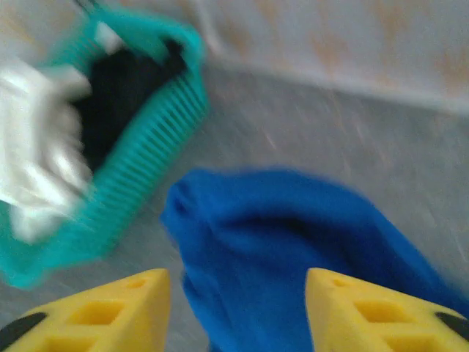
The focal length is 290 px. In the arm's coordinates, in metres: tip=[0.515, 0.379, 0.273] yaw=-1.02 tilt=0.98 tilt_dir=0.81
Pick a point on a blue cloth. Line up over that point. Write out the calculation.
Blue cloth: at (250, 231)
Spot straight below the gripper: (292, 299)
Gap right in the picture ≈ -0.025 m
Gap up in the picture ≈ 0.042 m
Picture right, in the arm's axes = (cos(yaw), sin(yaw)) = (cos(-1.02), sin(-1.02)) = (0.523, -0.852)
Picture up, in the arm's axes = (-sin(yaw), cos(yaw)) = (0.852, 0.523)
Move = gap right * picture right + gap up * picture up = -0.025 * (0.523, -0.852) + 0.042 * (0.852, 0.523) = (0.023, 0.043) m
Goal = tip + move = (0.515, 0.379) + (0.023, 0.043) = (0.538, 0.422) m
Length of the move = sqrt(0.023^2 + 0.043^2) = 0.049 m
Lined up before the move (within 0.02 m)? 0.049 >= 0.02, so no
